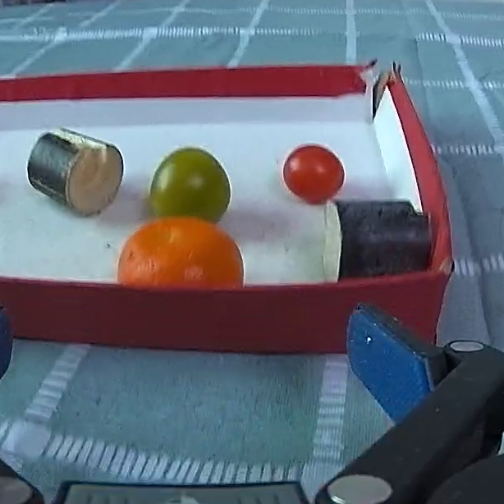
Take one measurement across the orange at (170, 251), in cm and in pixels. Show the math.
Actual span: about 4.3 cm
Endpoints: (121, 250), (240, 253)
Span in pixels = sqrt((240 - 121)^2 + (253 - 250)^2) = 119 px
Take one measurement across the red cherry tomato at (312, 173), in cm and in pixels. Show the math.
Actual span: about 2.7 cm
Endpoints: (293, 193), (333, 153)
Span in pixels = sqrt((333 - 293)^2 + (193 - 153)^2) = 57 px
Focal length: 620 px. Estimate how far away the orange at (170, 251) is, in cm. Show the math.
Depth = focal length * actual span / span in pixels = 620 * 4.3 / 119 = 22.4 cm
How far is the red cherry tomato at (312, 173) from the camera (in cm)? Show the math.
Depth = focal length * actual span / span in pixels = 620 * 2.7 / 57 = 29.4 cm
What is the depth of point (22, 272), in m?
0.261
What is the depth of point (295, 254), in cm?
25.8
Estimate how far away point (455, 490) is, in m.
0.054
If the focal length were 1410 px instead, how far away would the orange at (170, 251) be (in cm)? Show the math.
Depth = focal length * actual span / span in pixels = 1410 * 4.3 / 119 = 50.9 cm
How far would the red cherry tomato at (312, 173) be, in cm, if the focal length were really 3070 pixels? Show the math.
Depth = focal length * actual span / span in pixels = 3070 * 2.7 / 57 = 145.4 cm
